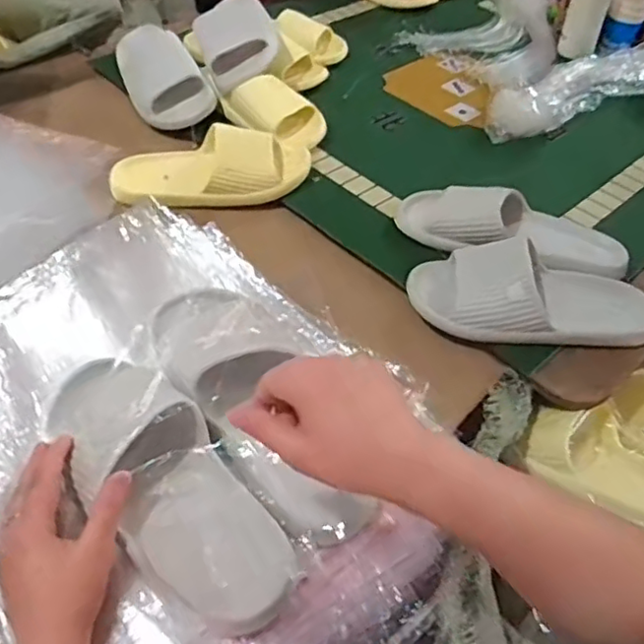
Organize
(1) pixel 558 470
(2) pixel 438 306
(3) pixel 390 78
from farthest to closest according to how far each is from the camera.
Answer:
(3) pixel 390 78, (2) pixel 438 306, (1) pixel 558 470

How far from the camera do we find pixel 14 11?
117.1 cm

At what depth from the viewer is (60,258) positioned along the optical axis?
25.43 inches

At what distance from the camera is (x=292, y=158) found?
2.800ft

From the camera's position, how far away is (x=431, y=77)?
1.07 metres

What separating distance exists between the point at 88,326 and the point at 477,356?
1.297 feet

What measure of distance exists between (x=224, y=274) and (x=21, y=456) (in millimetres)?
259

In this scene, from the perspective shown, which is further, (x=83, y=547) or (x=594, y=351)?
(x=594, y=351)

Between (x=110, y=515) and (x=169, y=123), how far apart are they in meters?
0.62

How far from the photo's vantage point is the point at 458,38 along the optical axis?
118.1 cm

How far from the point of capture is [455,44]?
1.17 metres

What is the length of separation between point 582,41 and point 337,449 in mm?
1029

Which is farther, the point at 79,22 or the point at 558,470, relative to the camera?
the point at 79,22

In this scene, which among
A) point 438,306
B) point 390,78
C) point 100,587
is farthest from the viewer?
point 390,78

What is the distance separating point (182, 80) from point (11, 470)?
2.037 feet

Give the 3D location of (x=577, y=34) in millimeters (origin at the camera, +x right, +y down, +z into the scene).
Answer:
(456, -512, 1115)

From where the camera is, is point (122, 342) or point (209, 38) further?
point (209, 38)

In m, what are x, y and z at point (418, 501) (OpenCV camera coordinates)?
(0.059, 0.109, 0.392)

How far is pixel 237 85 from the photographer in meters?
0.93

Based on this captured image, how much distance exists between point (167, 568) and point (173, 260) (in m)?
0.33

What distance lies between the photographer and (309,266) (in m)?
0.75

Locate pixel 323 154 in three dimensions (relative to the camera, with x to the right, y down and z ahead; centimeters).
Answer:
(0.3, -23.6, 89.4)

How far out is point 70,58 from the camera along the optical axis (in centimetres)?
108.1
